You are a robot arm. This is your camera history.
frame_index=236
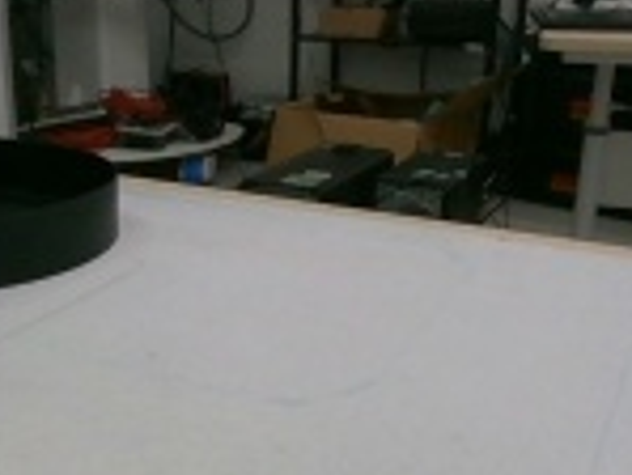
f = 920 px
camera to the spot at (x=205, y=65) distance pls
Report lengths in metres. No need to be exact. 3.6 m
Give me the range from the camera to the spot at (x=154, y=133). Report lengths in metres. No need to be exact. 3.0 m
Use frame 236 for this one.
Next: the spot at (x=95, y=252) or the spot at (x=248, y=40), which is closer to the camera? the spot at (x=95, y=252)
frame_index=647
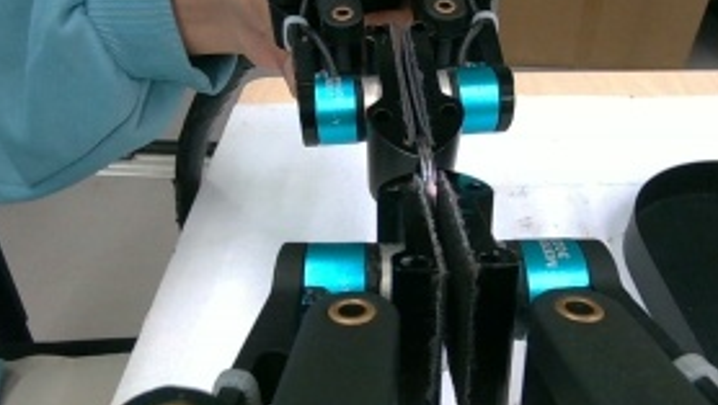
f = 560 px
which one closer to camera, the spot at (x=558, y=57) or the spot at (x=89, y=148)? the spot at (x=89, y=148)
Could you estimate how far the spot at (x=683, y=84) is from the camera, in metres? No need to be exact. 0.6 m
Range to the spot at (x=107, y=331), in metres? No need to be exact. 1.2 m
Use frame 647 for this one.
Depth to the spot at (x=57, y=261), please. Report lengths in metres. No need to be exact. 1.3 m
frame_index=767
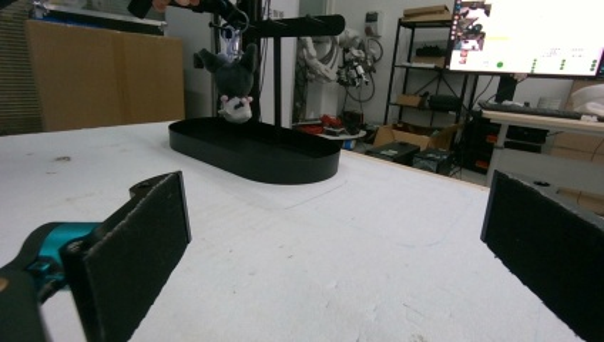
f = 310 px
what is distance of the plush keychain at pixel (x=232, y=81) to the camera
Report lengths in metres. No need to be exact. 0.5 m
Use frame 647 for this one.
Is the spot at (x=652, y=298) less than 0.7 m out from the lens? yes
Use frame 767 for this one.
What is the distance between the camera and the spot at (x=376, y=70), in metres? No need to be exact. 3.3 m
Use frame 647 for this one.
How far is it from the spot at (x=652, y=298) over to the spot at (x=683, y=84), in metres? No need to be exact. 0.3 m
